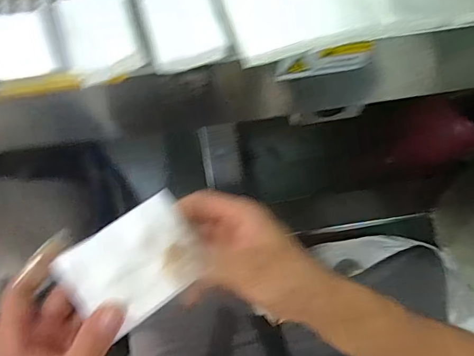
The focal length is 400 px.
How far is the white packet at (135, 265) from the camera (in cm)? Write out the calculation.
Edge pixels: (73, 305), (190, 226)
Physical size ≈ 10.8 cm
Apparent size = √((190 − 73)² + (305 − 226)²) = 141 px
Depth = focal length × physical size / apparent size = 400 × 10.8 / 141 = 30.6 cm
